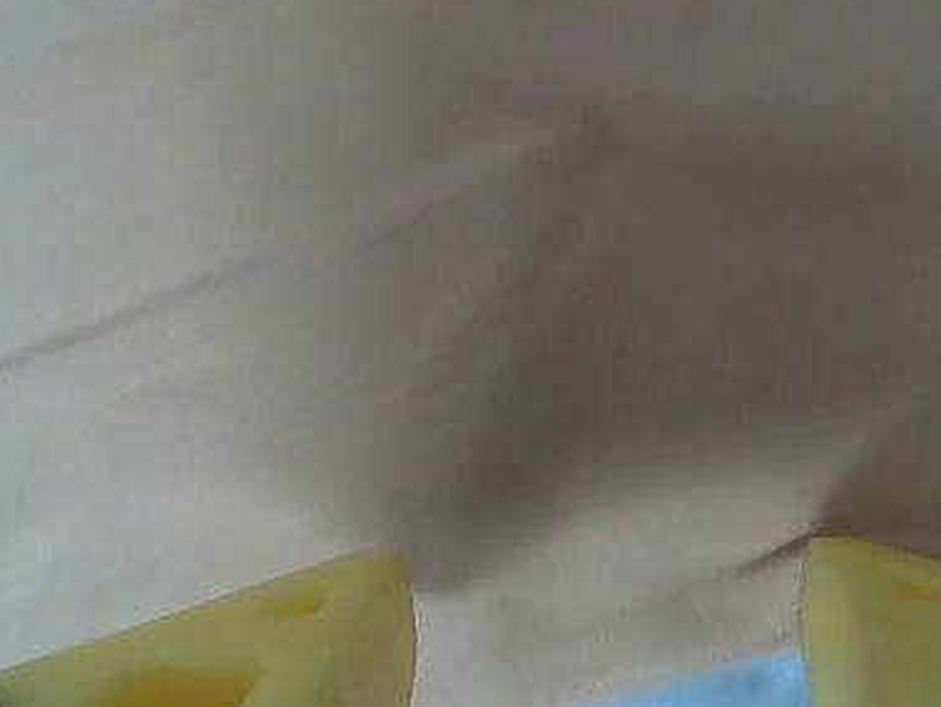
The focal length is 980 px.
Operator: State the gripper-frame displacement from the fingertips to the shirt at (543, 200). Roughly is fine.
Robot: To touch the shirt at (543, 200), the robot must shift its gripper 0.01 metres left, 0.04 metres up and 0.01 metres forward.
